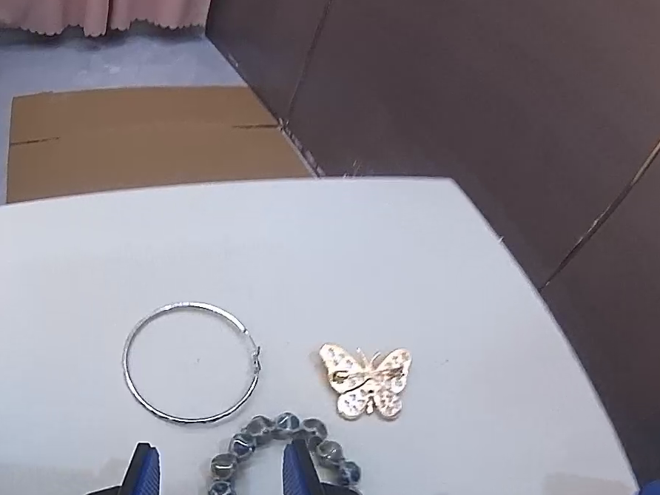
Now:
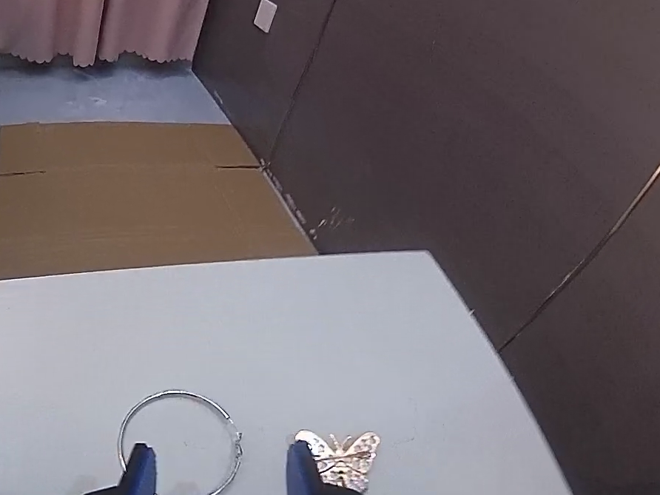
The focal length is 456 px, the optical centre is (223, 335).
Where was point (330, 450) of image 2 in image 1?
[358, 366]
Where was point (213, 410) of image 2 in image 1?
[228, 323]
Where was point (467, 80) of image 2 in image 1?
[482, 27]
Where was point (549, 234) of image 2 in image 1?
[574, 179]
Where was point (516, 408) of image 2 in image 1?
[554, 337]
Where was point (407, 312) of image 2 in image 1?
[434, 235]
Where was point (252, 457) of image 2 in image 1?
[272, 373]
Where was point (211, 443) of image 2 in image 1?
[227, 359]
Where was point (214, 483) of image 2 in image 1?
[231, 400]
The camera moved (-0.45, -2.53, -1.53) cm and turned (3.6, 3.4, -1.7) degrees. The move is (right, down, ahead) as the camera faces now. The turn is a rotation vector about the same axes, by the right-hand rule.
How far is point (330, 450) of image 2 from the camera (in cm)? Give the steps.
Same point in image 1: (358, 366)
Lens distortion: small
With the camera's turn undone = (358, 366) rotated by (-3.6, -3.4, 1.7) degrees = (328, 398)
Disparity in y = 398 − 450 = -52 px
Pixels from centre = 398 − 335 = 63 px
Depth = (focal length × move down − pixels from centre × move ahead) ÷ disparity = (456 × (-2.53) − 63 × (-1.53)) ÷ (-52) = (-1153.68 − (-96.39)) ÷ (-52) = -1057.29 ÷ (-52) = 20.3 cm
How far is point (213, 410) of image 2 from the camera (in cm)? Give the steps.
Same point in image 1: (228, 323)
Lens distortion: small
With the camera's turn undone = (228, 323) rotated by (-3.6, -3.4, 1.7) degrees = (201, 351)
Disparity in y = 351 − 410 = -59 px
Pixels from centre = 351 − 335 = 16 px
Depth = (focal length × move down − pixels from centre × move ahead) ÷ disparity = (456 × (-2.53) − 16 × (-1.53)) ÷ (-59) = (-1153.68 − (-24.48)) ÷ (-59) = -1129.2 ÷ (-59) = 19.1 cm
